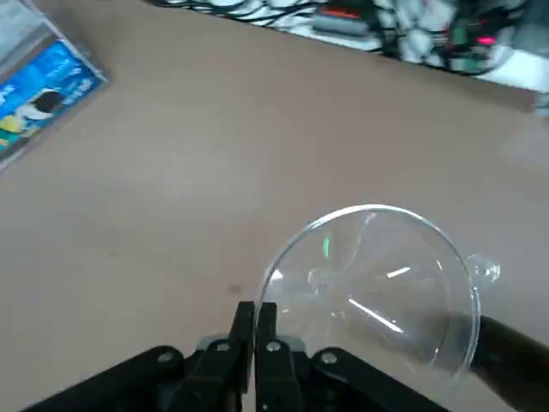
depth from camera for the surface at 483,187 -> approx. 20.7 inches
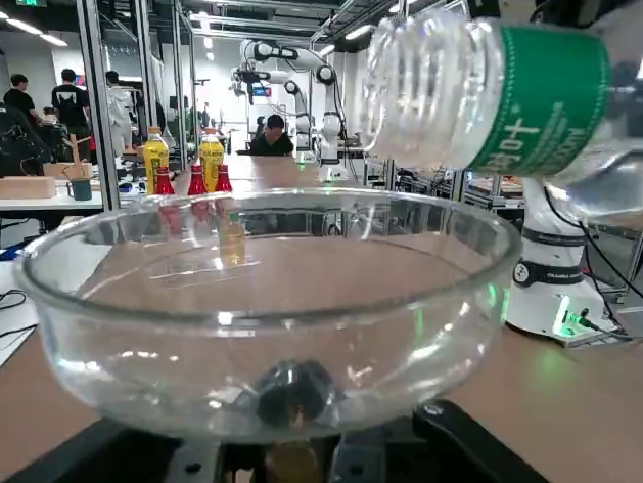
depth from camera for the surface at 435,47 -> approx. 6.6 inches
